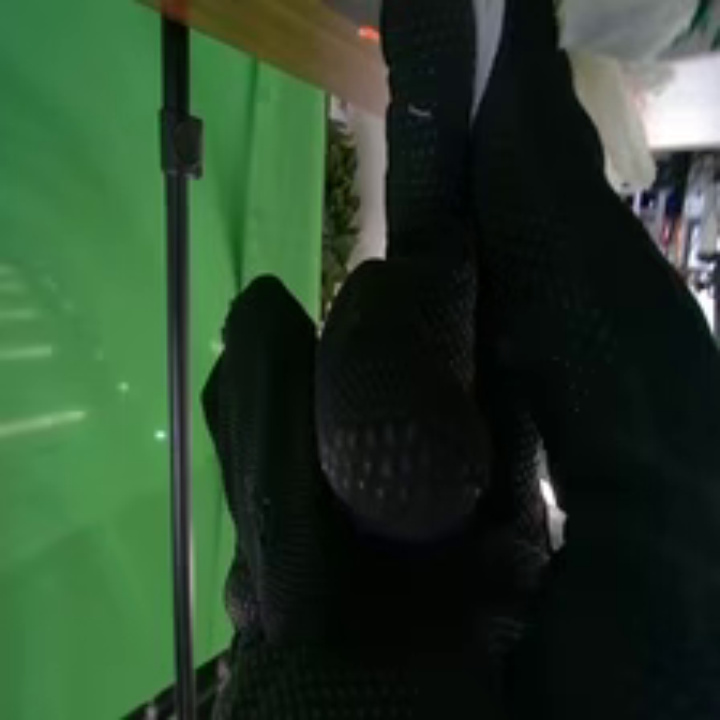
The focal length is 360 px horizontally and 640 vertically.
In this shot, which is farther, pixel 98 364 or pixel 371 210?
pixel 371 210

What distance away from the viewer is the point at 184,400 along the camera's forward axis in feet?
1.132

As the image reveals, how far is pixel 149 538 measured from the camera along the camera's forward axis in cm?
111.6

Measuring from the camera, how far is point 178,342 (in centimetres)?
33.5

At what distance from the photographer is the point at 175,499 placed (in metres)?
0.358

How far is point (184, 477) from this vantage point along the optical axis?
359 millimetres

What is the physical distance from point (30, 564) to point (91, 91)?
66.5 centimetres

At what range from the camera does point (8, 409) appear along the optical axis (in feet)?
2.666

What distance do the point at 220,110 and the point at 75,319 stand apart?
1.691 ft

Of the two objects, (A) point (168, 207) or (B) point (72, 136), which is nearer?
(A) point (168, 207)

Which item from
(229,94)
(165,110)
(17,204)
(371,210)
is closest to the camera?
(165,110)

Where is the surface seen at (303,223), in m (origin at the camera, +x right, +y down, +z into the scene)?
(-0.239, -0.303, 1.455)

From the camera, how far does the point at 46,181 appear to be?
814 millimetres

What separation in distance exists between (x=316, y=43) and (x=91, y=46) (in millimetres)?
848

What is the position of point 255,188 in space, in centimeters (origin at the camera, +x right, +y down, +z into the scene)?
(-37.5, -33.1, 125.8)

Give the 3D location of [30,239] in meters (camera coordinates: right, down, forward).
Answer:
(-0.746, -0.149, 0.807)

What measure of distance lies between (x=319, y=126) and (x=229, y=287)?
1.730ft

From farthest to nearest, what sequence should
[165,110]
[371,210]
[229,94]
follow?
[371,210], [229,94], [165,110]

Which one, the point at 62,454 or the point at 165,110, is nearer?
the point at 165,110

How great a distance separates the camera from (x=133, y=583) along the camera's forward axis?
1095 millimetres

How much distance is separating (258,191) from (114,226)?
46.0 cm

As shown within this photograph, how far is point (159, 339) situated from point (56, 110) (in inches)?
15.53

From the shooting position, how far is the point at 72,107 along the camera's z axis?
82.3cm
